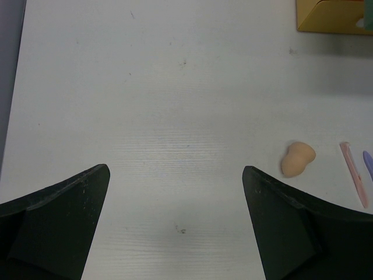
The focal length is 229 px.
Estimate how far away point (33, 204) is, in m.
0.080
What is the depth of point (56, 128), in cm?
36.3
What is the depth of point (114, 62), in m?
0.386
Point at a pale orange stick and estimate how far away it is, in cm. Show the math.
Location: (358, 183)
Edges: (343, 142), (366, 207)
Span in pixels = √((366 − 343)² + (207 − 142)²) = 69 px
Actual span ≈ 10.5 cm
Depth = focal length × actual span ÷ span in pixels = 229 × 10.5 ÷ 69 = 34.8 cm
